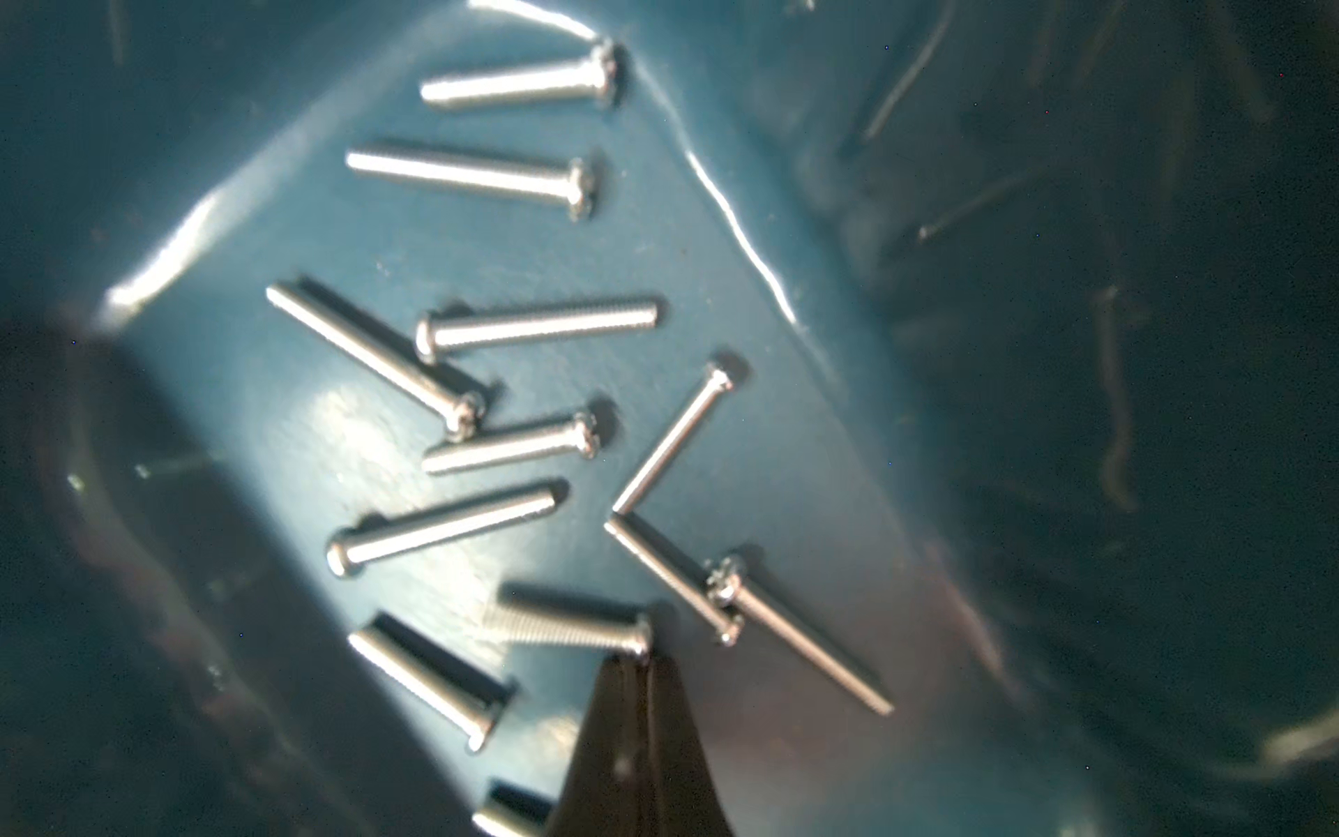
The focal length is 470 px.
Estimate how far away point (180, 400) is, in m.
0.090
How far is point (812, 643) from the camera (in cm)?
9.4
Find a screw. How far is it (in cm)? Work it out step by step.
Location: (457, 408)
Endpoints: (290, 284), (475, 425)
Span in the image = sqrt((475 - 290)**2 + (425 - 284)**2) = 233 px
Physical span ~ 4.2 cm
Distance from the camera = focal length * physical span / span in the image = 470 * 4.2 / 233 = 8.5 cm
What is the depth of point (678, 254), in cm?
8.7
